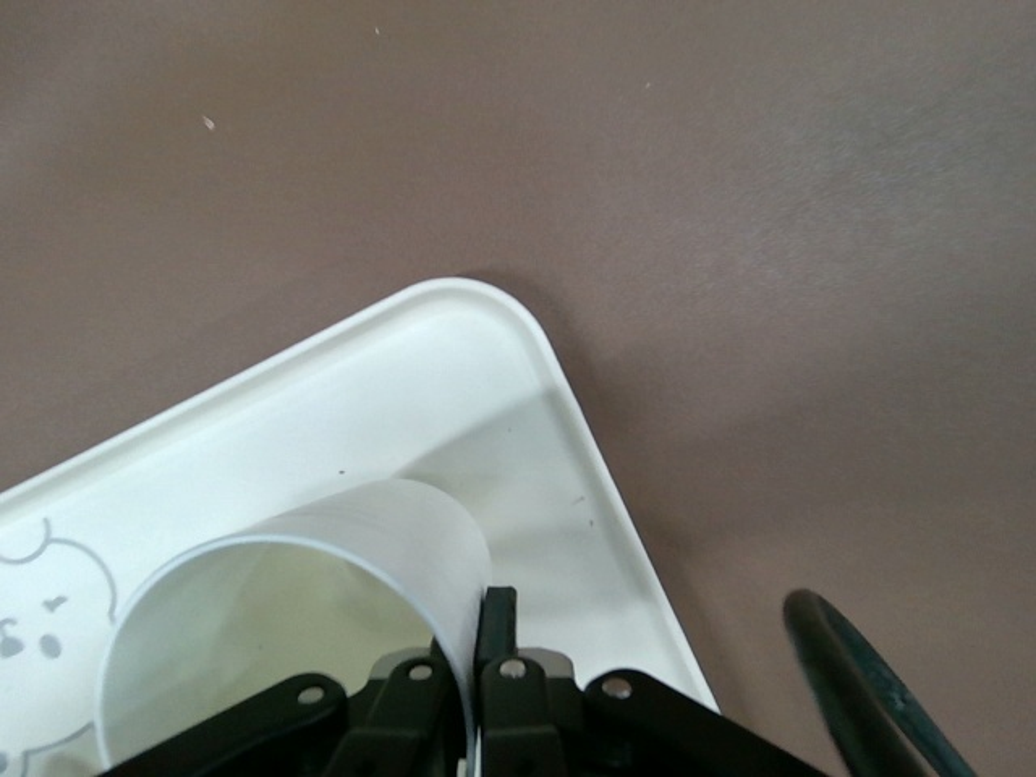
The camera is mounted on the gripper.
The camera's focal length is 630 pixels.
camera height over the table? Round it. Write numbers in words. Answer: twenty-one centimetres
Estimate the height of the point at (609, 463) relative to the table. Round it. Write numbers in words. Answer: zero centimetres
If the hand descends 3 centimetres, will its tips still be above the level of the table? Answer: yep
